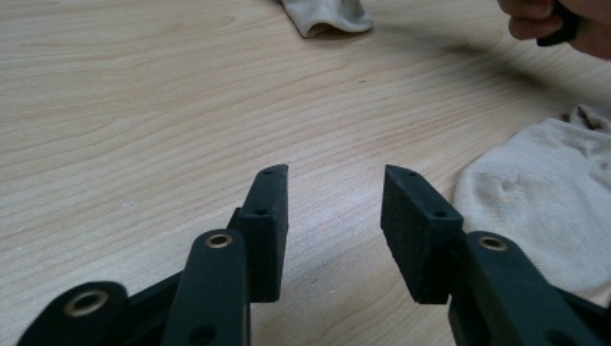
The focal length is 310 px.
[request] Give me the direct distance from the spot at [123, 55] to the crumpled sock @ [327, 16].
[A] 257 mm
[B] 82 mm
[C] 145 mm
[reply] C
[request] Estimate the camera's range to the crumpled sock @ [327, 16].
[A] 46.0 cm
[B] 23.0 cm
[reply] B
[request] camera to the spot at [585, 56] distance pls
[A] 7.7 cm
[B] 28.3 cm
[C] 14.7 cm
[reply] B
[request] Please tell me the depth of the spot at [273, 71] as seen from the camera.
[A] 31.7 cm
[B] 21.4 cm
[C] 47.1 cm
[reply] B
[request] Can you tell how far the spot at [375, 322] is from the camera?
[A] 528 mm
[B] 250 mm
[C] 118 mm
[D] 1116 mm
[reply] C
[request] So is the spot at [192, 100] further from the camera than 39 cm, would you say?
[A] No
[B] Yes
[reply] A
